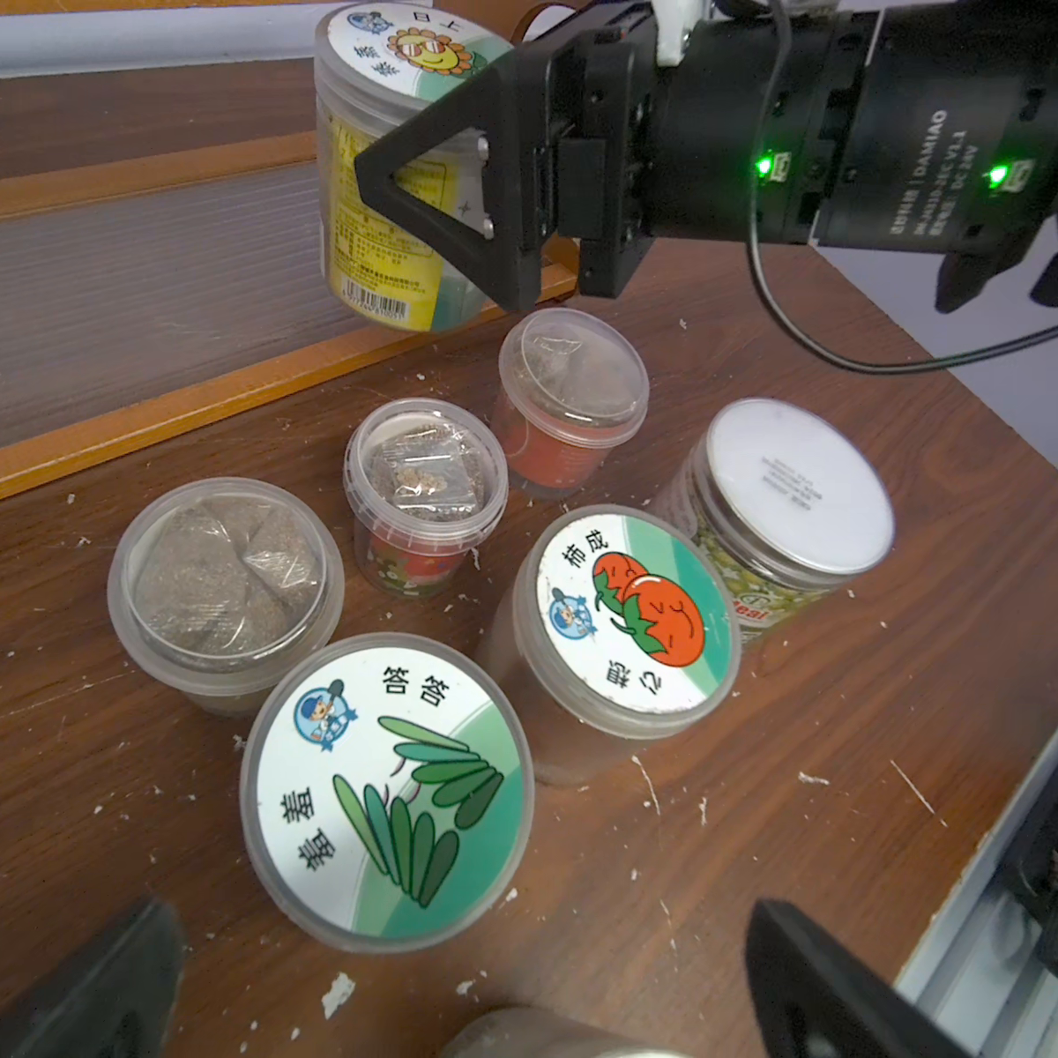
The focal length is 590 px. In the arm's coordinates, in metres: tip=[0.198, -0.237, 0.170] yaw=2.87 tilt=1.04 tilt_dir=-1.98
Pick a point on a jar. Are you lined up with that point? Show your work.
Jar: at (371, 249)
Going straight down, the gripper lands at: (391, 926)
Offset right in the picture ≈ -0.025 m
Offset up in the picture ≈ 0.241 m
Picture right, in the arm's axes = (cos(yaw), sin(yaw)) = (cos(2.87), sin(2.87)) = (-0.963, 0.268)
Picture up, in the arm's axes = (-sin(yaw), cos(yaw)) = (-0.268, -0.963)
Move = offset right · picture right + offset up · picture up = -0.025 · (-0.963, 0.268) + 0.241 · (-0.268, -0.963) = (-0.041, -0.239) m
New position = tip + move = (0.198, -0.237) + (-0.041, -0.239) = (0.157, -0.476) m
Distance to move = √((-0.041)² + (-0.239)²) = 0.242 m
Lined up (within 0.02 m)? 0.242 ≥ 0.02, so no
